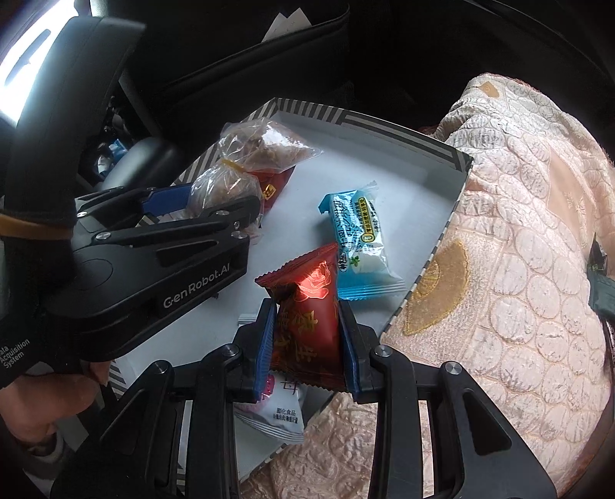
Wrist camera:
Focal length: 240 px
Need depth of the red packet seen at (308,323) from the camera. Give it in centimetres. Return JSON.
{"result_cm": 9.4}

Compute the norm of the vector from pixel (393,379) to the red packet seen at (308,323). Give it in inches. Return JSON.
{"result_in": 1.7}

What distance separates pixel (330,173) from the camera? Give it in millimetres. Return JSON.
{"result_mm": 204}

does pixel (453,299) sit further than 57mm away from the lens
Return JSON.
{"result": true}

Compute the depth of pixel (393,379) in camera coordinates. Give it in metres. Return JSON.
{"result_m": 0.061}

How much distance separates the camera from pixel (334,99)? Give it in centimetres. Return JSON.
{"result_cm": 45.6}

